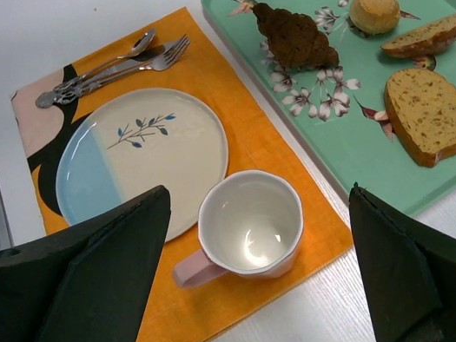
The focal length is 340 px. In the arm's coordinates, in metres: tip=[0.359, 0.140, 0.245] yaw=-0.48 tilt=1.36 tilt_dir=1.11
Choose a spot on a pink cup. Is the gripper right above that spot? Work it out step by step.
Pink cup: at (251, 213)
Where the gripper would land: (281, 270)
Error right in the image ≈ -0.028 m
Error up in the image ≈ 0.050 m
Image right, in the arm's axes = (cos(yaw), sin(yaw)) = (cos(-0.48), sin(-0.48)) = (0.887, -0.462)
Image up, in the arm's axes = (-sin(yaw), cos(yaw)) = (0.462, 0.887)
Move = error right · image right + error up · image up = -0.028 · (0.887, -0.462) + 0.050 · (0.462, 0.887) = (-0.002, 0.057) m
Goal = tip + move = (0.359, 0.140) + (-0.002, 0.057) = (0.357, 0.197) m
Distance to move = √((-0.002)² + 0.057²) = 0.057 m
Lined up (within 0.02 m)? 0.057 ≥ 0.02, so no
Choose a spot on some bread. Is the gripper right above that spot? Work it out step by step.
Bread: at (432, 123)
Where the gripper would land: (281, 270)
Error right in the image ≈ 0.171 m
Error up in the image ≈ 0.153 m
Image right, in the arm's axes = (cos(yaw), sin(yaw)) = (cos(-0.48), sin(-0.48)) = (0.887, -0.462)
Image up, in the arm's axes = (-sin(yaw), cos(yaw)) = (0.462, 0.887)
Move = error right · image right + error up · image up = 0.171 · (0.887, -0.462) + 0.153 · (0.462, 0.887) = (0.222, 0.057) m
Goal = tip + move = (0.359, 0.140) + (0.222, 0.057) = (0.581, 0.197) m
Distance to move = √(0.222² + 0.057²) = 0.229 m
Lined up (within 0.02 m)? 0.229 ≥ 0.02, so no
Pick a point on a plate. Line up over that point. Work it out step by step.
Plate: at (155, 136)
Where the gripper would land: (281, 270)
Error right in the image ≈ -0.158 m
Error up in the image ≈ 0.160 m
Image right, in the arm's axes = (cos(yaw), sin(yaw)) = (cos(-0.48), sin(-0.48)) = (0.887, -0.462)
Image up, in the arm's axes = (-sin(yaw), cos(yaw)) = (0.462, 0.887)
Move = error right · image right + error up · image up = -0.158 · (0.887, -0.462) + 0.160 · (0.462, 0.887) = (-0.066, 0.215) m
Goal = tip + move = (0.359, 0.140) + (-0.066, 0.215) = (0.293, 0.355) m
Distance to move = √((-0.066)² + 0.215²) = 0.225 m
Lined up to begin with (within 0.02 m)? 0.225 ≥ 0.02, so no
